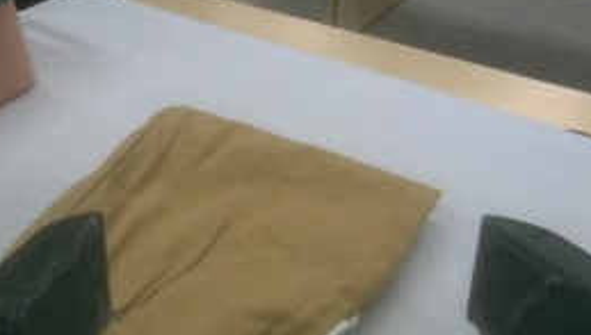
Please tell me the depth of point x=325, y=71 as seen from the camera. 433 mm
Camera distance of point x=576, y=42? 2002 mm
Give the pixel coordinates of the tan cloth. Don't guess: give "not visible" if it isn't shown. x=240, y=242
